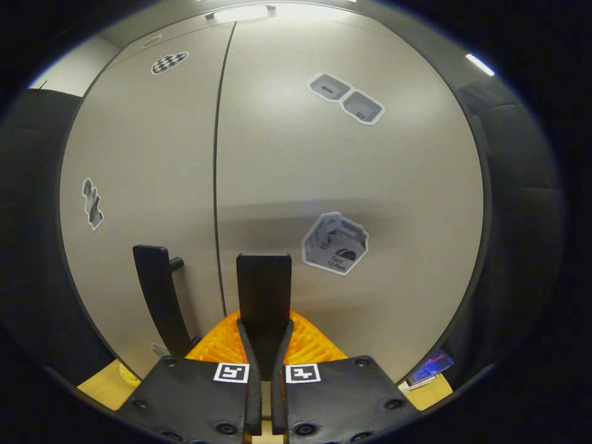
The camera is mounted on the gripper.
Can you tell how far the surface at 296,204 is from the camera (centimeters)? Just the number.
13.5
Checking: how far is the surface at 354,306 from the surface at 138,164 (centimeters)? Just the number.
23.0
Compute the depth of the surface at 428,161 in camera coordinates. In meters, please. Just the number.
0.133
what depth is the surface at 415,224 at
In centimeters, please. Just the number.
13.9
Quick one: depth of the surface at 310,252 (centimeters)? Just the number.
13.9
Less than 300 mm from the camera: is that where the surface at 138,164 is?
yes
